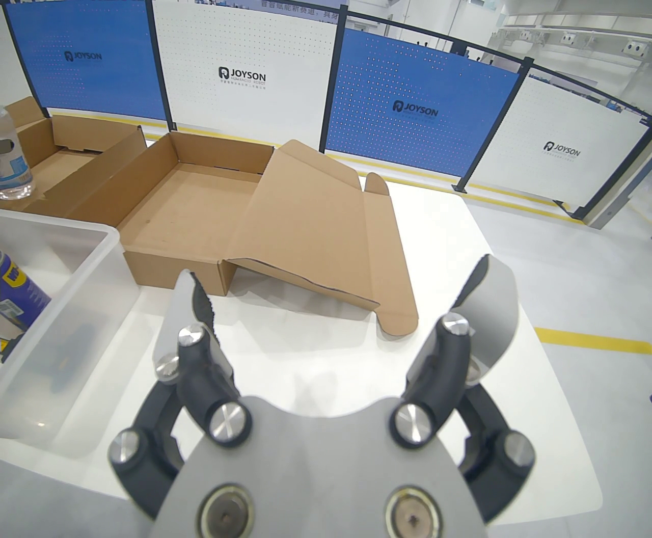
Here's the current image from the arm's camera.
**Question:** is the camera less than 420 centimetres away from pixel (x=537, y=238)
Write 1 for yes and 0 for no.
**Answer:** 1

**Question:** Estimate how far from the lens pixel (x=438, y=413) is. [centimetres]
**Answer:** 6.2

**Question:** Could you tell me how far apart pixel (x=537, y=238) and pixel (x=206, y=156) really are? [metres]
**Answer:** 2.549

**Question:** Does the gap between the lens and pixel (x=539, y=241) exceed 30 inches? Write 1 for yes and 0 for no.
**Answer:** 1

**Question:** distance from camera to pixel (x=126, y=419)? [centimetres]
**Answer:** 21.2

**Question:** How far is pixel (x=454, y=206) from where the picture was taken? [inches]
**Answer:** 22.3

